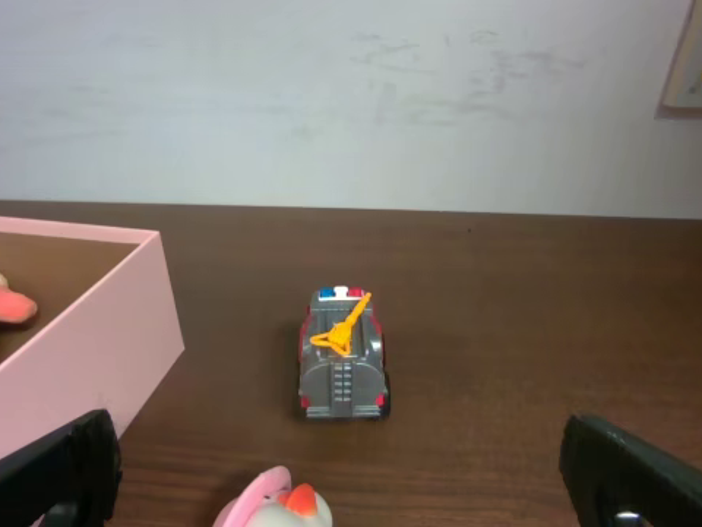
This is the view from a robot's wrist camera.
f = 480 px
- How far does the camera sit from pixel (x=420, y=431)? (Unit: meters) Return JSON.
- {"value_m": 0.308}
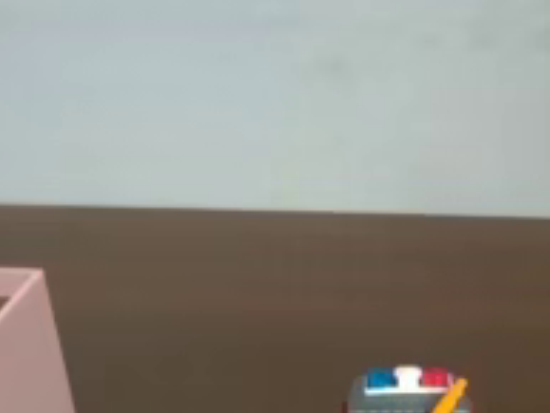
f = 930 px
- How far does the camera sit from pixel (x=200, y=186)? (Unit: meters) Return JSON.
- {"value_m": 0.646}
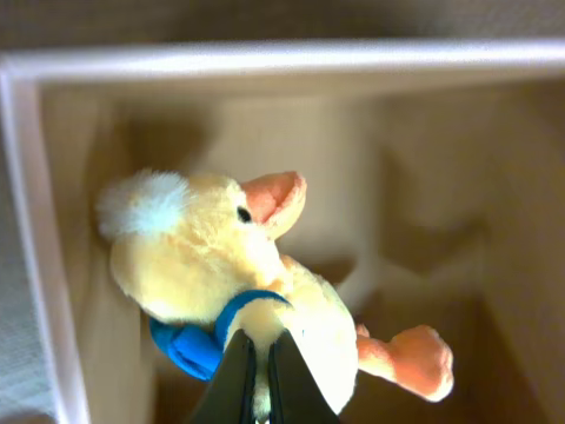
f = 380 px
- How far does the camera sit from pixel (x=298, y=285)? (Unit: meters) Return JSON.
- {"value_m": 0.130}
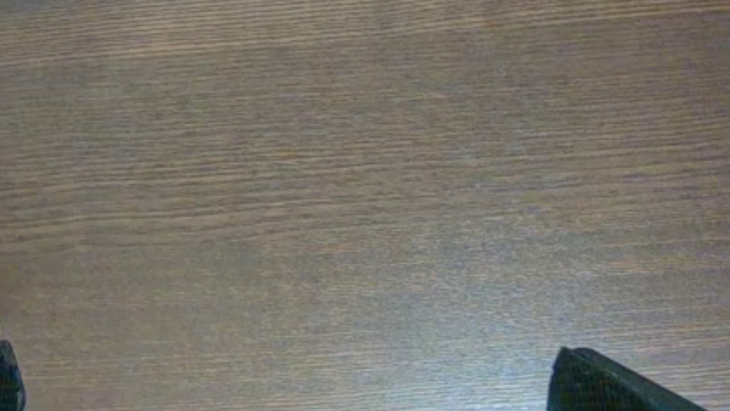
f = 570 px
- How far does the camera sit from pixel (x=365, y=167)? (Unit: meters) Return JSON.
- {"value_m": 0.311}
